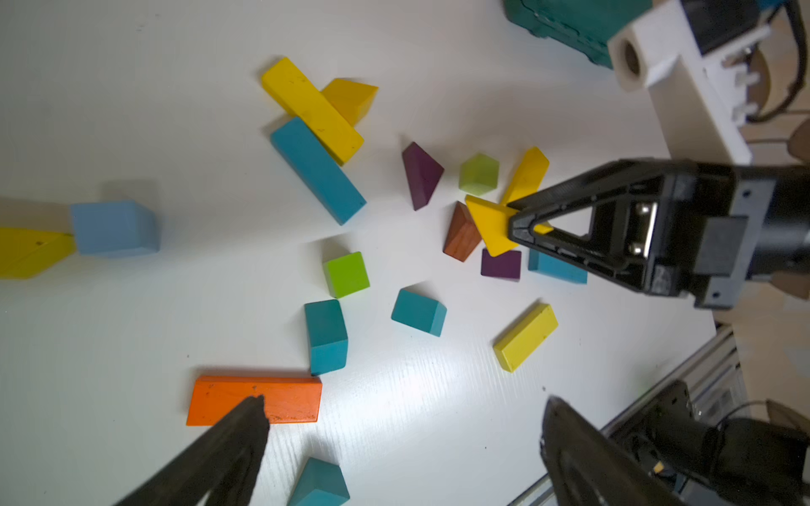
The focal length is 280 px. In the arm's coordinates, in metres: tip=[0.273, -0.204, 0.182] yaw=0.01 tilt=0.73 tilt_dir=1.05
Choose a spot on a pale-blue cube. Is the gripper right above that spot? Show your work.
Pale-blue cube: pixel (114, 227)
Spot straight below the gripper: (329, 345)
Gap right in the image ≈ -0.134 m
Gap up in the image ≈ 0.076 m
Image right, in the arm's axes = (cos(yaw), sin(yaw)) = (cos(0.01), sin(0.01)) = (1.000, 0.010)
Image up, in the arm's axes = (-sin(yaw), cos(yaw)) = (-0.010, 1.000)
Move = gap right * image right + gap up * image up = -0.134 * (1.000, 0.010) + 0.076 * (-0.010, 1.000) = (-0.135, 0.075) m
Target = tip + move = (0.273, -0.204) + (-0.135, 0.075) = (0.138, -0.129) m
Length of the move = sqrt((-0.135)^2 + 0.075^2) = 0.154 m
Lined up (within 0.02 m)? 0.154 >= 0.02, so no
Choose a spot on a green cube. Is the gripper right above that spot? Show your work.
Green cube: pixel (347, 278)
Spot straight below the gripper: (329, 345)
Gap right in the image ≈ 0.011 m
Gap up in the image ≈ 0.049 m
Image right, in the arm's axes = (cos(yaw), sin(yaw)) = (cos(0.01), sin(0.01)) = (1.000, 0.010)
Image up, in the arm's axes = (-sin(yaw), cos(yaw)) = (-0.010, 1.000)
Move = gap right * image right + gap up * image up = 0.011 * (1.000, 0.010) + 0.049 * (-0.010, 1.000) = (0.011, 0.049) m
Target = tip + move = (0.273, -0.204) + (0.011, 0.049) = (0.284, -0.155) m
Length of the move = sqrt(0.011^2 + 0.049^2) = 0.050 m
Lined up (within 0.02 m)? 0.050 >= 0.02, so no
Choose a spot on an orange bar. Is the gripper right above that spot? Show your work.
Orange bar: pixel (291, 394)
Spot straight below the gripper: (329, 345)
Gap right in the image ≈ -0.025 m
Gap up in the image ≈ -0.036 m
Image right, in the arm's axes = (cos(yaw), sin(yaw)) = (cos(0.01), sin(0.01)) = (1.000, 0.010)
Image up, in the arm's axes = (-sin(yaw), cos(yaw)) = (-0.010, 1.000)
Move = gap right * image right + gap up * image up = -0.025 * (1.000, 0.010) + (-0.036) * (-0.010, 1.000) = (-0.025, -0.036) m
Target = tip + move = (0.273, -0.204) + (-0.025, -0.036) = (0.248, -0.240) m
Length of the move = sqrt((-0.025)^2 + (-0.036)^2) = 0.044 m
Lined up (within 0.02 m)? 0.044 >= 0.02, so no
